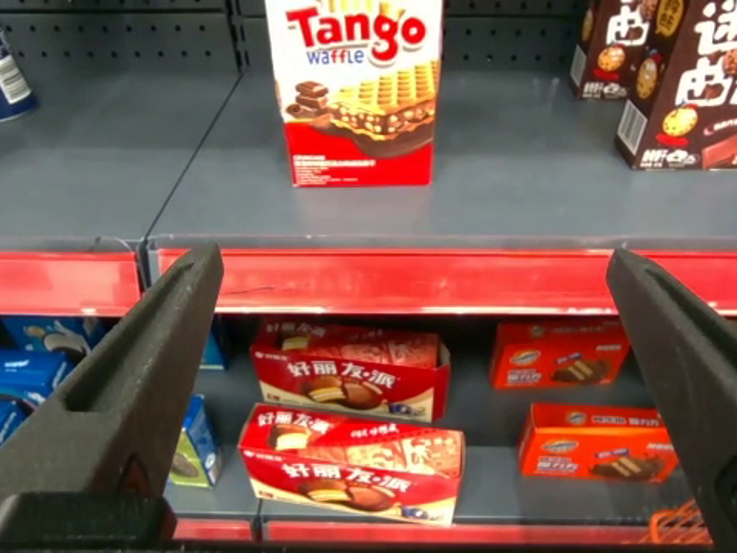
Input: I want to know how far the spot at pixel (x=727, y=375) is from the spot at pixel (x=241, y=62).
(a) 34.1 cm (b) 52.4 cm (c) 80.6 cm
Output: b
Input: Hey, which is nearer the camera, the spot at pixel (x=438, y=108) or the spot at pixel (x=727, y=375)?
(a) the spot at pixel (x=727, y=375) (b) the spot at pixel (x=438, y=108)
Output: a
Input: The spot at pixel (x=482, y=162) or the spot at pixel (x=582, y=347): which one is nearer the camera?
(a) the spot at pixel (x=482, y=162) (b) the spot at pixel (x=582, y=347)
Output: a
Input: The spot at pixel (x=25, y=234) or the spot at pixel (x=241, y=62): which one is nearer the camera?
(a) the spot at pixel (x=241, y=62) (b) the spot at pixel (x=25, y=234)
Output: b
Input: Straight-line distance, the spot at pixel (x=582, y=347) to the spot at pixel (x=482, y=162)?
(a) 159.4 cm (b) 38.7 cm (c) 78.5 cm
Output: b
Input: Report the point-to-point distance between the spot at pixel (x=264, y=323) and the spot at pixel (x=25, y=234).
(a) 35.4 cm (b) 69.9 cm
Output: a
